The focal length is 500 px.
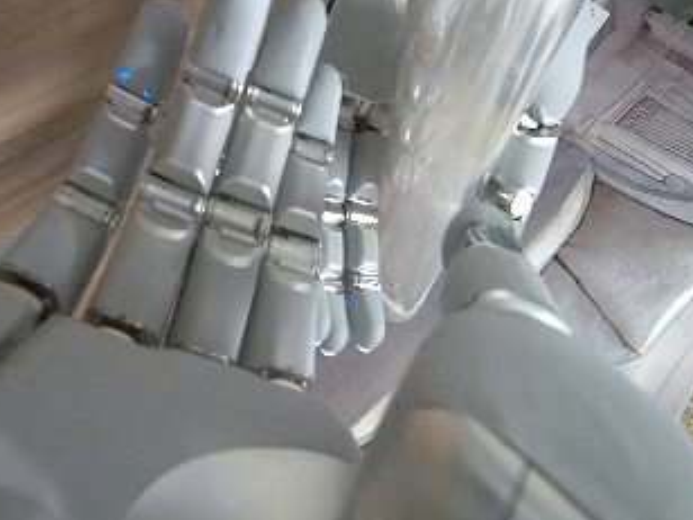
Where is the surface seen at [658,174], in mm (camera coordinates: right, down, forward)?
(407, -108, 750)

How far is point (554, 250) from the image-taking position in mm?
660

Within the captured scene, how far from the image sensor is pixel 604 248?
0.68 m

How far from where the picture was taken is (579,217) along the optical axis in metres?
0.69

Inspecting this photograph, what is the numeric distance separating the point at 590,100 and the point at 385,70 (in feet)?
2.17

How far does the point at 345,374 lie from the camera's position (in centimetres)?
55.3

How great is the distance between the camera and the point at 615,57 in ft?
2.65

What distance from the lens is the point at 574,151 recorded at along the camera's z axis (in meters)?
0.73

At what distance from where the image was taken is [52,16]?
206 millimetres

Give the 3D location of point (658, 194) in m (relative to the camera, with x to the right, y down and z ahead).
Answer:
(0.398, -0.081, 0.734)

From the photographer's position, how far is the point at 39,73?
0.22 metres

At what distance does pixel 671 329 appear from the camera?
26.97 inches

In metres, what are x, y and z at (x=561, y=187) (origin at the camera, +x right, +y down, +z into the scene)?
(0.269, -0.088, 0.703)
